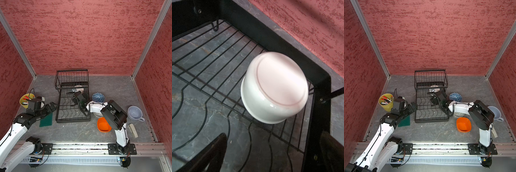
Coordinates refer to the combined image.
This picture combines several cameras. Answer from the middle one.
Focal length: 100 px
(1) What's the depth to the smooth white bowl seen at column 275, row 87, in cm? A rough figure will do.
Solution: 13 centimeters.
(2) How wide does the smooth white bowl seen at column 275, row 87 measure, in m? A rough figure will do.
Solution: 0.11 meters.
